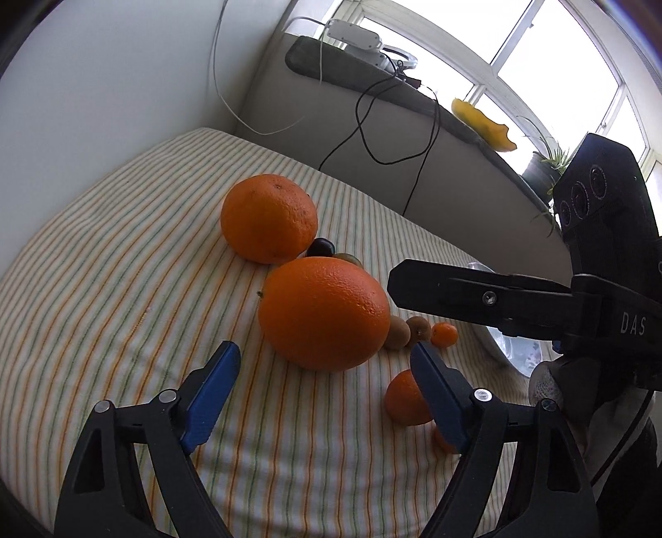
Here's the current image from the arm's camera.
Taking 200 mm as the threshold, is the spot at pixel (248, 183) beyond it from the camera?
no
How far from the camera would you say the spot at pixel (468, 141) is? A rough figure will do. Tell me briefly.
Estimated at 419 mm.
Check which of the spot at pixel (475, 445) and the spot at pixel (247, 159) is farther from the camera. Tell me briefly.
Farther: the spot at pixel (247, 159)
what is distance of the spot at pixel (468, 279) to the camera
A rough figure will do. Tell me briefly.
About 78 mm.
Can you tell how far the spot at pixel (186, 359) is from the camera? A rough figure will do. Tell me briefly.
About 116 mm.
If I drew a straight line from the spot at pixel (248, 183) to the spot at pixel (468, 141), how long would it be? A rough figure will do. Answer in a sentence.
My estimate is 488 mm.
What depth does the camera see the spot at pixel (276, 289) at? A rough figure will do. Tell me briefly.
About 122 mm from the camera.
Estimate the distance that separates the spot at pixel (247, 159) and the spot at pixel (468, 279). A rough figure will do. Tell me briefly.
Roughly 290 mm in a straight line.
